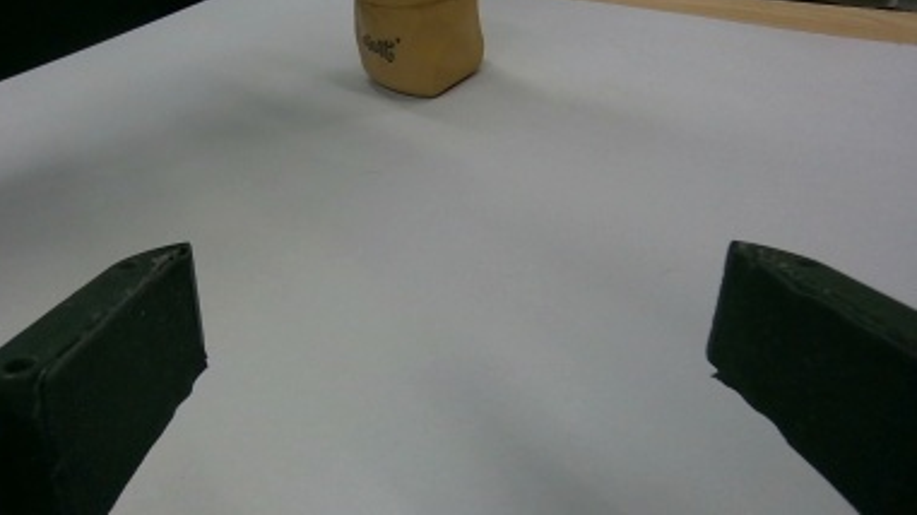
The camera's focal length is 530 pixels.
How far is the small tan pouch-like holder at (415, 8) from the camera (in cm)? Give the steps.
Physical span ≈ 7.3 cm
Edge pixels: (357, 23), (477, 13)
Span in pixels = √((477 − 357)² + (23 − 13)²) = 120 px
Distance = focal length × physical span / span in pixels = 530 × 7.3 / 120 = 32.2 cm
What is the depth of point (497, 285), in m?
0.204
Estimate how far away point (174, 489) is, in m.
0.165
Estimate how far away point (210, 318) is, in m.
0.218
